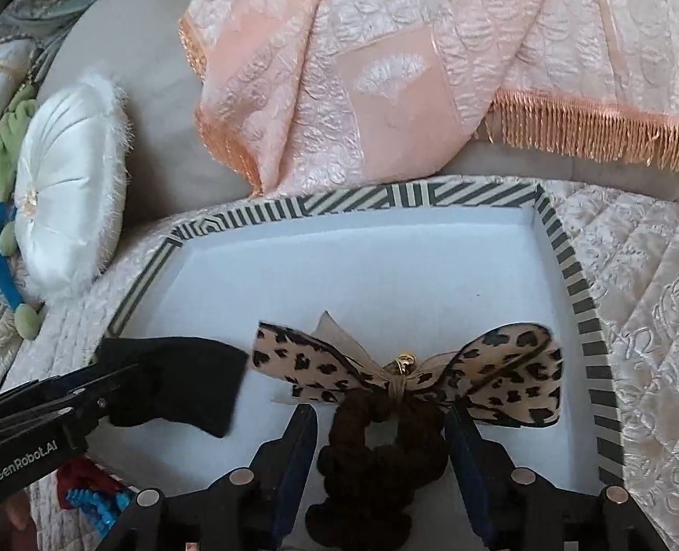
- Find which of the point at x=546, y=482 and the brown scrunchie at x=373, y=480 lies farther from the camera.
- the brown scrunchie at x=373, y=480
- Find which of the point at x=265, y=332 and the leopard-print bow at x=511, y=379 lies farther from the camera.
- the point at x=265, y=332
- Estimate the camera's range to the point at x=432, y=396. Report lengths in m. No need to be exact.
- 0.13 m
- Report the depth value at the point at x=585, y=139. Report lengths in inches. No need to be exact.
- 8 in
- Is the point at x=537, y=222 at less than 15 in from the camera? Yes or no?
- yes
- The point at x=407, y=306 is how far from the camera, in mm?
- 194 mm
